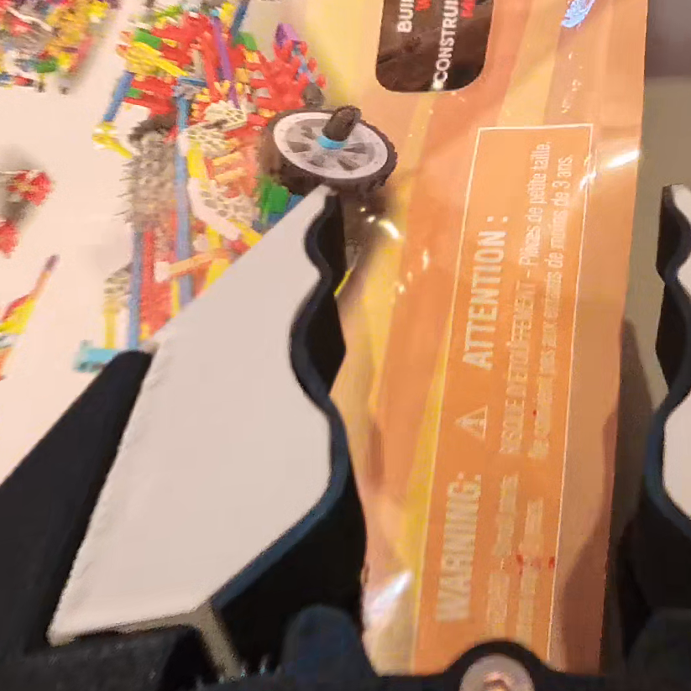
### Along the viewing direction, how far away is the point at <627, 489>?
17.8cm

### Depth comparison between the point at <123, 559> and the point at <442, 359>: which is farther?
The point at <442, 359>

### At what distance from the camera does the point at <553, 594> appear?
16.5cm

